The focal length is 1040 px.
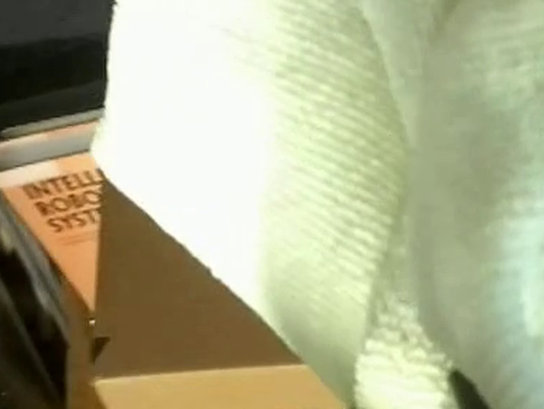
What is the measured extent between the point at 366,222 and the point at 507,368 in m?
0.044

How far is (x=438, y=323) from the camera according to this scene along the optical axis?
0.154 m

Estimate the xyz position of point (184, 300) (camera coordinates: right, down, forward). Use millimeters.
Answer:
(-70, 78, 830)

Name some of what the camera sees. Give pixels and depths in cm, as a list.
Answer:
- cloth (277, 65): 19.1 cm

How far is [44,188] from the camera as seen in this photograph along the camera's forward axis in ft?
3.315

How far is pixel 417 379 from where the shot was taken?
0.165 meters

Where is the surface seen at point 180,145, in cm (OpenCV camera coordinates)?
(-1.7, -1.1, 20.3)

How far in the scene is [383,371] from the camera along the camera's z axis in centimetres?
17.0

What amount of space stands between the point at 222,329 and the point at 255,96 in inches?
24.75

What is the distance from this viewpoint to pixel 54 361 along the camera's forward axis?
2.001 m

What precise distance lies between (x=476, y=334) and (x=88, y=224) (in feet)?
3.019

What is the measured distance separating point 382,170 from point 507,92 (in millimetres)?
33

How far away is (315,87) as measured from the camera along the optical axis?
186 mm

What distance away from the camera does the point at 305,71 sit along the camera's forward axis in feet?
0.616

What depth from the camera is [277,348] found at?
79.4cm
